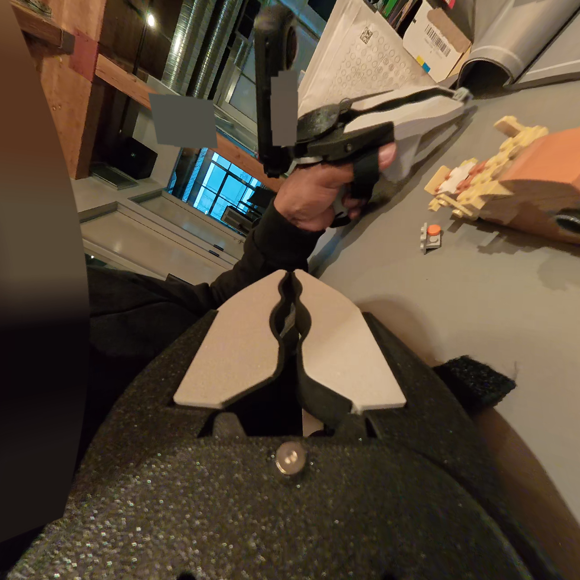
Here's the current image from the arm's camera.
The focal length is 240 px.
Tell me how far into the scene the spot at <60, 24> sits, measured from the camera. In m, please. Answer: 2.26 metres
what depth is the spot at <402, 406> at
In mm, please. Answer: 64 millimetres
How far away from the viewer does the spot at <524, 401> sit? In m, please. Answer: 0.09 metres
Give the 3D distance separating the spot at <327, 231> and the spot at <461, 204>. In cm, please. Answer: 30 centimetres
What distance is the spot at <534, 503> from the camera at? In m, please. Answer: 0.08 metres
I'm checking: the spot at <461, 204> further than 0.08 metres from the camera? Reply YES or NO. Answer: YES
